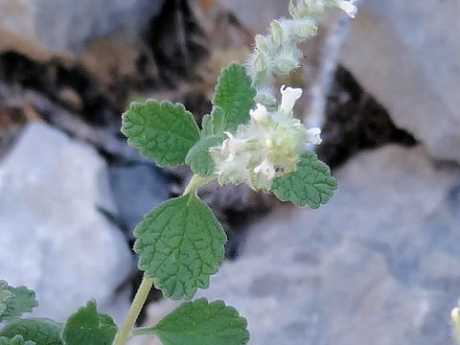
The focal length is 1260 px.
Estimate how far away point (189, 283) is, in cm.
26.9
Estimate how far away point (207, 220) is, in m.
0.274
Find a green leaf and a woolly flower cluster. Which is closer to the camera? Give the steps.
Green leaf: pixel (180, 245), depth ≈ 27.0 cm
Woolly flower cluster: pixel (264, 145), depth ≈ 22.7 cm
Comparison: 22.7 < 27.0
Closer to the camera: woolly flower cluster
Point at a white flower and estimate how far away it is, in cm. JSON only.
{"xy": [288, 99], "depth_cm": 23.9}
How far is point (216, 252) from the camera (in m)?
0.270
